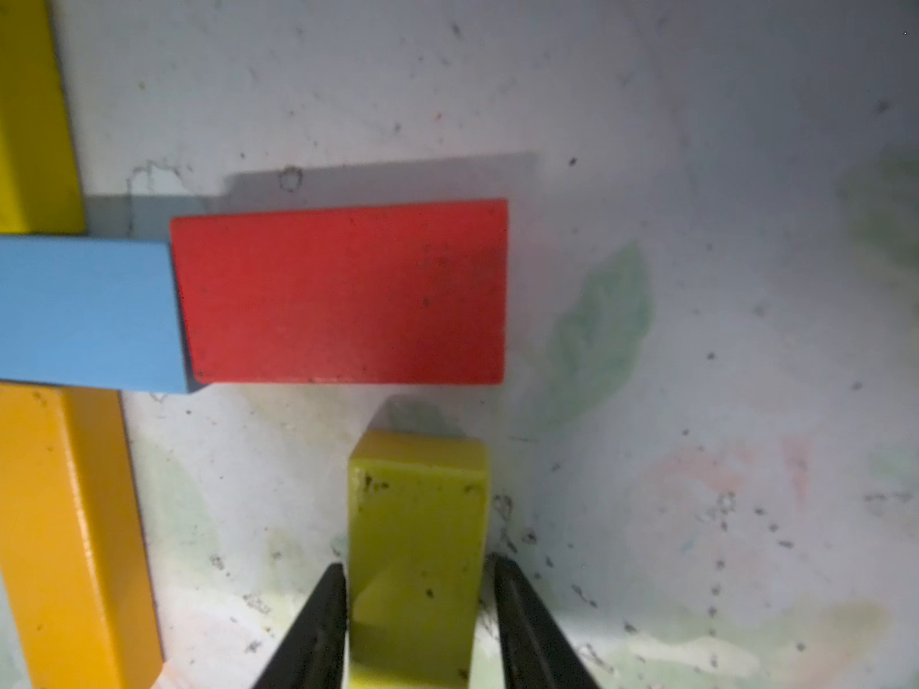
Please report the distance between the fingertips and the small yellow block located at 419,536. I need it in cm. About 2.5 centimetres
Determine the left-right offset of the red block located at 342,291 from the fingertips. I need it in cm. Left 1.2 centimetres
